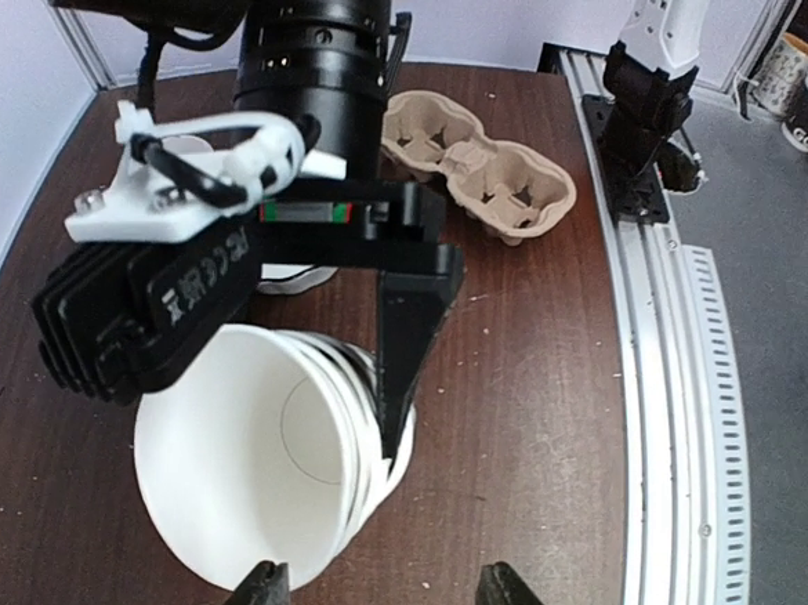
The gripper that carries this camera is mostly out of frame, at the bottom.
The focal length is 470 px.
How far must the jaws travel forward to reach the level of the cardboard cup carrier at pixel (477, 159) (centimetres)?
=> About 37.6 cm, forward only.
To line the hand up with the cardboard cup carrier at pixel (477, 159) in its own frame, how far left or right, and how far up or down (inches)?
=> Go 3.4 in right and 3.1 in up.
